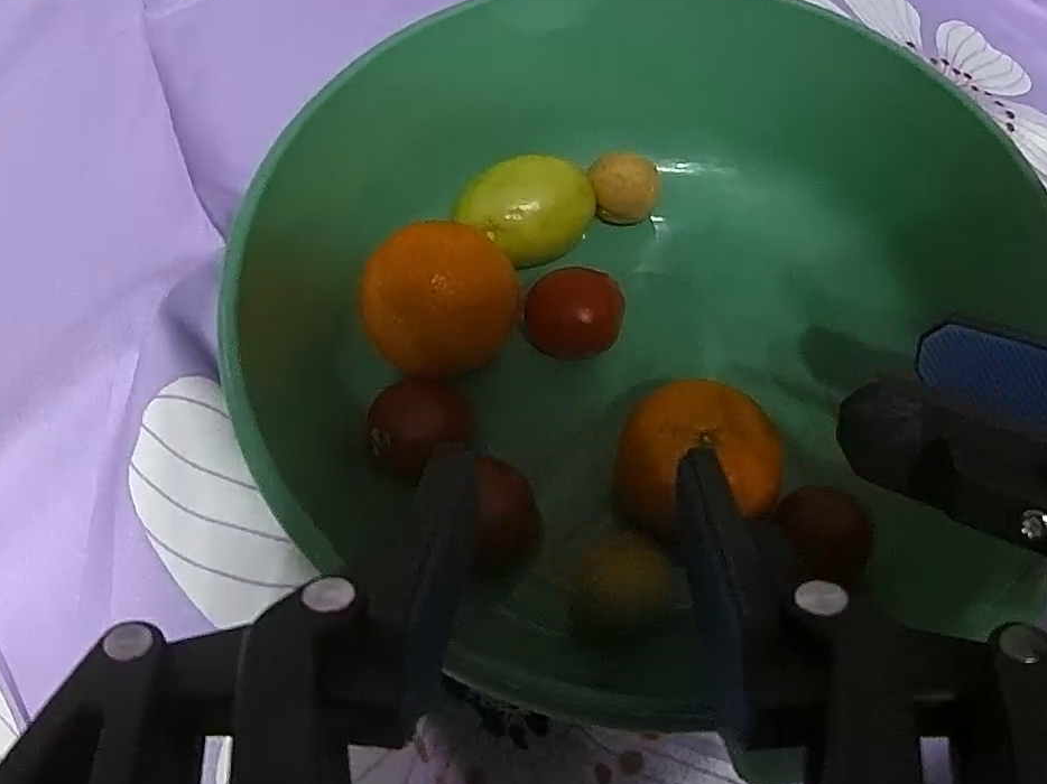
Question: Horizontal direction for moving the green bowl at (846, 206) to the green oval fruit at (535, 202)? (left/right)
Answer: left

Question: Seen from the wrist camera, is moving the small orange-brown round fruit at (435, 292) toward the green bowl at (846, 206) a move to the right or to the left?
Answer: right

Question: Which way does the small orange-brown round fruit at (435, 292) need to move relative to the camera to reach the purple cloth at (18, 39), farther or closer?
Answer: farther

